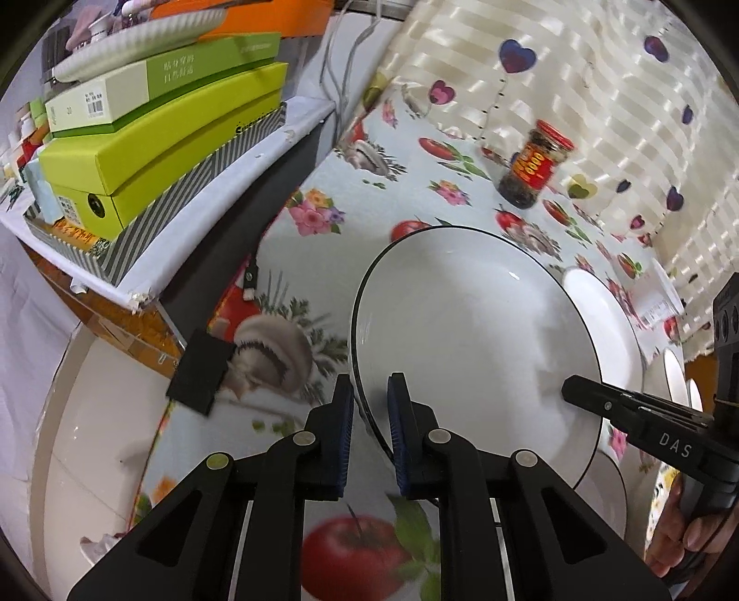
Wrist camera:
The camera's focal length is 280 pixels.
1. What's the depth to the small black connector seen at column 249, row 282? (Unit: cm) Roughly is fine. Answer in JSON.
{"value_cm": 18}
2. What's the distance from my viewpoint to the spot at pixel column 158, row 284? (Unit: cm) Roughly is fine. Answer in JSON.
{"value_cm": 18}
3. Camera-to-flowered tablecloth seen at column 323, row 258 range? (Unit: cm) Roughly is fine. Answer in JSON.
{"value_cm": 22}
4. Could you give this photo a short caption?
A black gripper reaches toward a white dish with a dark rim on a colorful patterned tablecloth.
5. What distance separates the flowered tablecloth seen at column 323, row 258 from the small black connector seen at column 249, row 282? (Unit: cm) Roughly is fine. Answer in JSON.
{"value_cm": 6}
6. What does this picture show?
It shows black gripper jaws over a table covered in a vegetable-and-flower print cloth, with white dishes, a red-lidded jar and a hand holding a second black gripper, next to a shelf stacked with green boxes.
